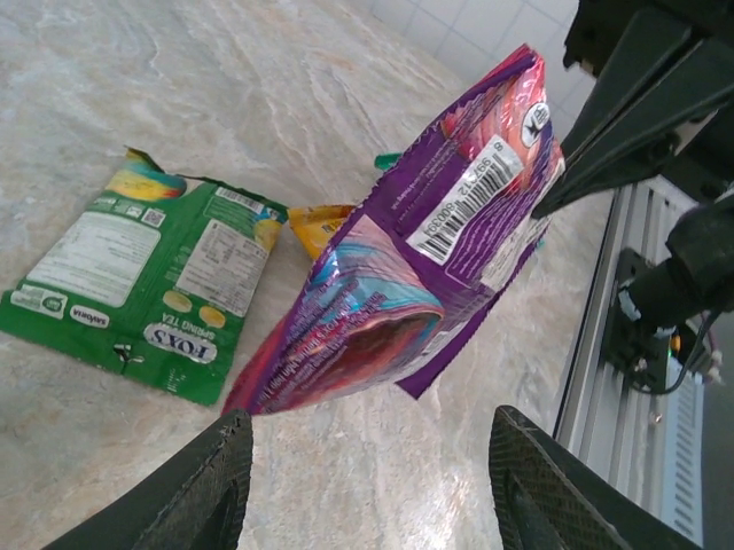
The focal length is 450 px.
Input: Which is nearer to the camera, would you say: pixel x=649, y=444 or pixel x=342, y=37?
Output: Pixel x=649, y=444 sits closer.
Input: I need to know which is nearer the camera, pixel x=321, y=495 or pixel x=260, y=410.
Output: That's pixel x=260, y=410.
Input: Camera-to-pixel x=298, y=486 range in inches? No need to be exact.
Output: The camera is 11 inches from pixel x=298, y=486.
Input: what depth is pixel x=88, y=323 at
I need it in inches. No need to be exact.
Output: 10 inches or so.
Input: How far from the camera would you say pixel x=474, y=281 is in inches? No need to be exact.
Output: Estimated at 6 inches.
